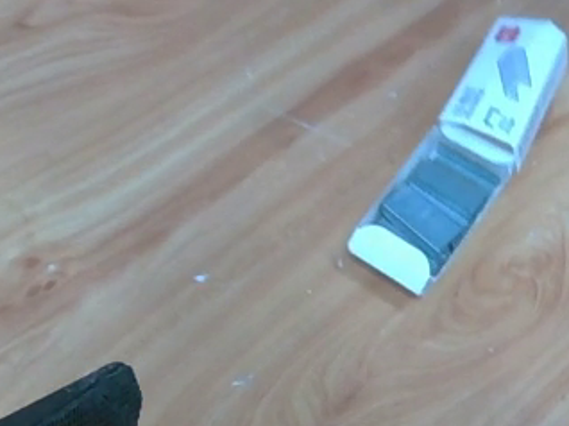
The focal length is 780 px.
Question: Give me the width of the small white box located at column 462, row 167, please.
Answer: 1.3 inches.

